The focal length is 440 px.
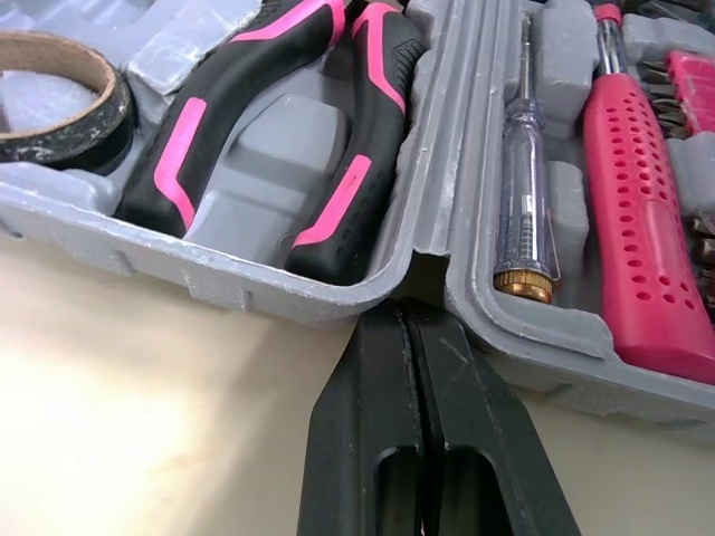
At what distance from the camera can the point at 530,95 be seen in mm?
130

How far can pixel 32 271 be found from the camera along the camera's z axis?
0.331ft

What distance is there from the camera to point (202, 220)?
0.10 m

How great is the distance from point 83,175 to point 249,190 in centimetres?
3.6

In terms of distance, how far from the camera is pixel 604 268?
0.10 meters

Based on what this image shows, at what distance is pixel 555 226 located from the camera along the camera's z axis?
0.11 metres

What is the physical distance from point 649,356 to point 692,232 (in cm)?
4.9

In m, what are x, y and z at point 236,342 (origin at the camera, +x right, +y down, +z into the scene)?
(-0.028, 0.016, 0.099)

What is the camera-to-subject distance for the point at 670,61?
0.15 metres

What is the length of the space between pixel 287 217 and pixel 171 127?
1.21 inches

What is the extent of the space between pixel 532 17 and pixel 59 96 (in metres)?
0.15

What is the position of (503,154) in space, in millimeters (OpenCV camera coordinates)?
(38, -32, 116)

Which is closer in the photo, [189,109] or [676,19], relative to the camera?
[189,109]

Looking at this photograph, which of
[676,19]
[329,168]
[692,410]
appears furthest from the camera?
[676,19]

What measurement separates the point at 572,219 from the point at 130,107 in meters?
0.11

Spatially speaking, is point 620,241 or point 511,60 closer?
point 620,241

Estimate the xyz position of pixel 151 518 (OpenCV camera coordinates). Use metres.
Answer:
(-0.038, 0.045, 0.080)

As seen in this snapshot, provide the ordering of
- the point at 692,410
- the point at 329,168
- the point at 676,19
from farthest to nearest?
1. the point at 676,19
2. the point at 329,168
3. the point at 692,410

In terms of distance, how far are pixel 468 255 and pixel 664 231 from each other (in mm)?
52

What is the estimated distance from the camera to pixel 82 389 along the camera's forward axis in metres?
0.09

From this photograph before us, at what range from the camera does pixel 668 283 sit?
93 mm

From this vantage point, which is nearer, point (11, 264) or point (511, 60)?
point (11, 264)

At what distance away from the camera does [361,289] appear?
7.4 cm
